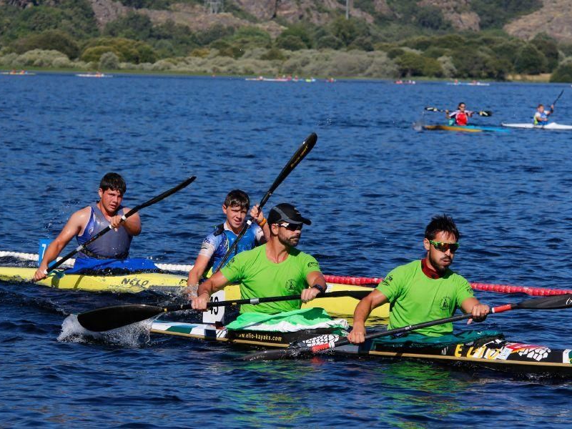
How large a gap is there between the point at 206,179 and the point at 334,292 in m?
20.9

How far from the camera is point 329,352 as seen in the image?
13026mm

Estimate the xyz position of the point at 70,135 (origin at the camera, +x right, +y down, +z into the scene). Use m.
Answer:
(-9.57, -3.51, 47.61)

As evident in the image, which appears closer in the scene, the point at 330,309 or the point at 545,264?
the point at 330,309

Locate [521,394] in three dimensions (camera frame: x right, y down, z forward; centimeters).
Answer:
(257, 196, 1174)

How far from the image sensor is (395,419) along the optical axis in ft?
35.7

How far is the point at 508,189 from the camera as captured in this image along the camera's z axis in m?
31.8

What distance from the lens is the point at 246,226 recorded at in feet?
49.4

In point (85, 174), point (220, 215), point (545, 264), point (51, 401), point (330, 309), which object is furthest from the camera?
point (85, 174)

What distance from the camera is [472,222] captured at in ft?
83.0

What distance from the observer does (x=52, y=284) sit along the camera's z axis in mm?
16996

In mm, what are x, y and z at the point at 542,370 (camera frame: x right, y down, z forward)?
(2893, 1763, 12133)

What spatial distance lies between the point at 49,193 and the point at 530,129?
3350 centimetres

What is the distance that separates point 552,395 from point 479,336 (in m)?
1.28

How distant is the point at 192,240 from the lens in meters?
22.6

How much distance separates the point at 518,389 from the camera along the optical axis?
1189 centimetres

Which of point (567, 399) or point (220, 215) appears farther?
point (220, 215)

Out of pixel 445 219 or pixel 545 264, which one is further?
pixel 545 264

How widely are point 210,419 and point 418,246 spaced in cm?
1178

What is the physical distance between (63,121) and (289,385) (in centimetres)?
4636

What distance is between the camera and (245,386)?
1191cm

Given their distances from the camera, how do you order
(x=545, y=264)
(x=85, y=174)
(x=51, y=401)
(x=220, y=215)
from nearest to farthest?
(x=51, y=401), (x=545, y=264), (x=220, y=215), (x=85, y=174)

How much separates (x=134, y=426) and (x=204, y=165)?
26953 millimetres
